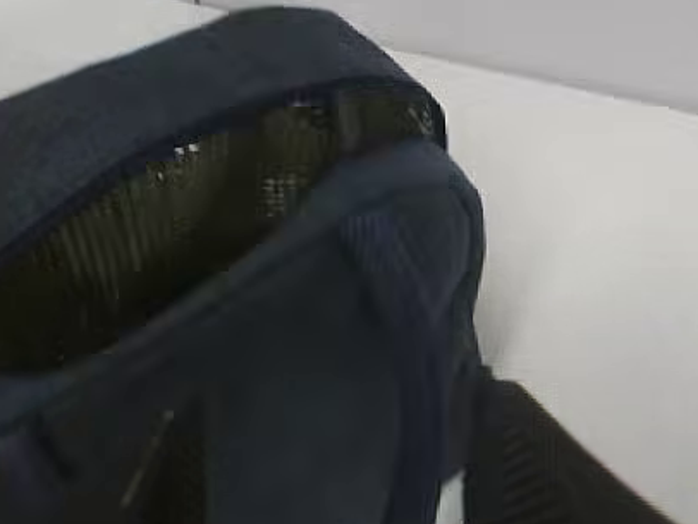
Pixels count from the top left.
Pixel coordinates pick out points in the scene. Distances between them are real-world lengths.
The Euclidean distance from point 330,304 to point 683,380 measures 24.7 cm.
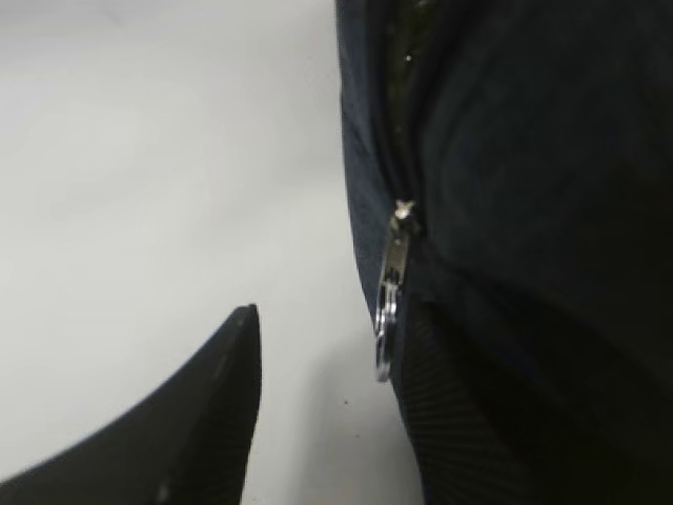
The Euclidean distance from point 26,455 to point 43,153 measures 14.5 cm.
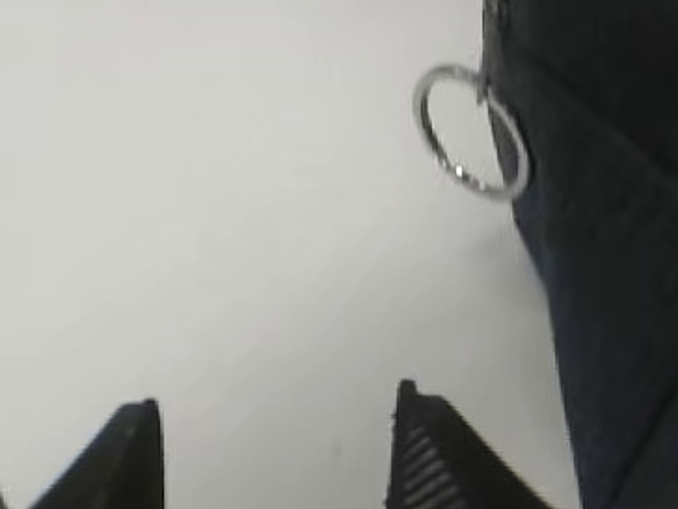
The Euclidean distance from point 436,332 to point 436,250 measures 2.7 cm.
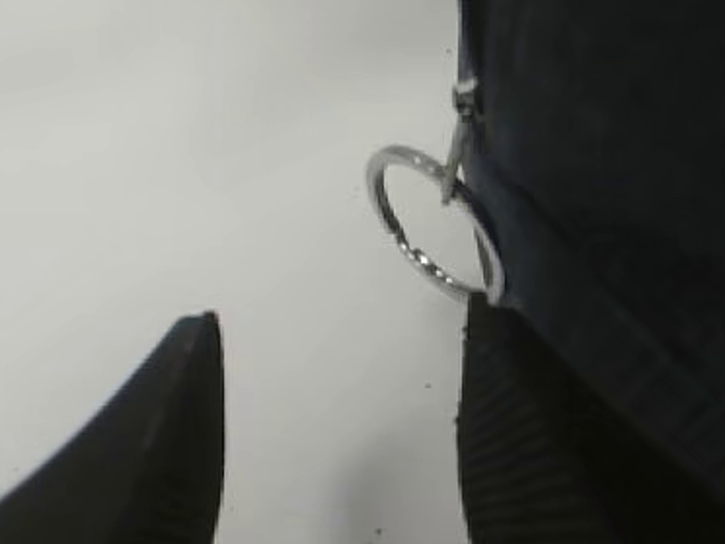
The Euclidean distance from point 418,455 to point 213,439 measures 8.5 cm.
